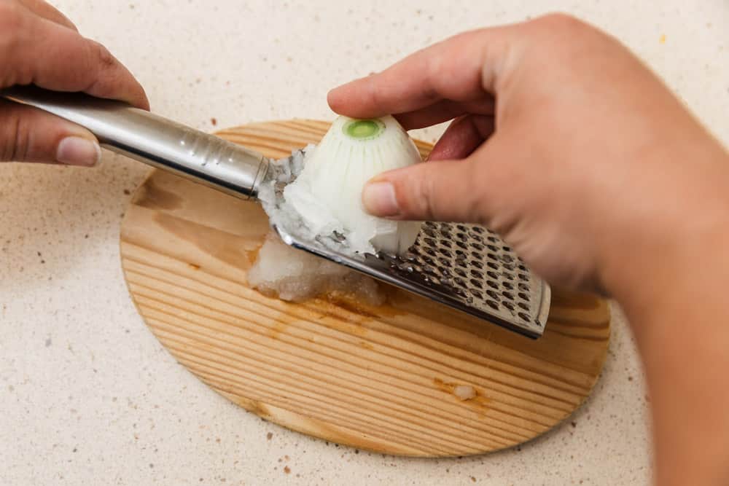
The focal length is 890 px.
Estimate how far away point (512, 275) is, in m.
0.40
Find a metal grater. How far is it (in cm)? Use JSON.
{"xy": [455, 275], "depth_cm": 38.9}
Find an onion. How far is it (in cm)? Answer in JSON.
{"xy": [348, 180], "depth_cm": 36.8}
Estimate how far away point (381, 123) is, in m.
0.38
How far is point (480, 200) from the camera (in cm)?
31.6
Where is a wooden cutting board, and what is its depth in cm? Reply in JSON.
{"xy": [343, 339], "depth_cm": 40.2}
